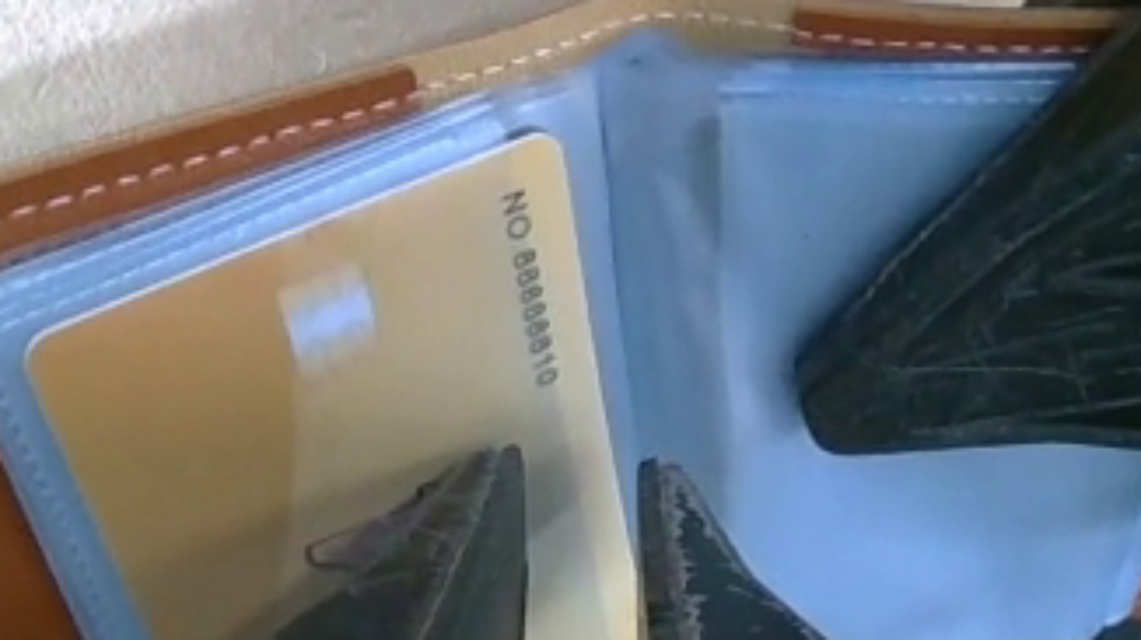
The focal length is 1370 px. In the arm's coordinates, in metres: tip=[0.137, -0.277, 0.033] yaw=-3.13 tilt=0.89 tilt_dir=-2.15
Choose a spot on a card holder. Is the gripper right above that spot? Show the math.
Card holder: at (754, 145)
Spot straight below the gripper: (514, 460)
Offset right in the image ≈ 0.012 m
Offset up in the image ≈ 0.038 m
Image right, in the arm's axes = (cos(yaw), sin(yaw)) = (cos(-3.13), sin(-3.13)) = (-1.000, -0.012)
Image up, in the arm's axes = (-sin(yaw), cos(yaw)) = (0.012, -1.000)
Move = offset right * image right + offset up * image up = 0.012 * (-1.000, -0.012) + 0.038 * (0.012, -1.000) = (-0.012, -0.038) m
Target = tip + move = (0.137, -0.277) + (-0.012, -0.038) = (0.125, -0.315) m
Distance to move = sqrt((-0.012)^2 + (-0.038)^2) = 0.040 m
Lined up (within 0.02 m)? 0.040 >= 0.02, so no
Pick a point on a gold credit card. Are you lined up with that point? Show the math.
Gold credit card: at (264, 400)
Spot straight below the gripper: (514, 460)
Offset right in the image ≈ -0.030 m
Offset up in the image ≈ 0.011 m
Image right, in the arm's axes = (cos(yaw), sin(yaw)) = (cos(-3.13), sin(-3.13)) = (-1.000, -0.012)
Image up, in the arm's axes = (-sin(yaw), cos(yaw)) = (0.012, -1.000)
Move = offset right * image right + offset up * image up = -0.030 * (-1.000, -0.012) + 0.011 * (0.012, -1.000) = (0.030, -0.011) m
Target = tip + move = (0.137, -0.277) + (0.030, -0.011) = (0.167, -0.288) m
Distance to move = sqrt(0.030^2 + (-0.011)^2) = 0.032 m
Lined up (within 0.02 m)? 0.032 >= 0.02, so no
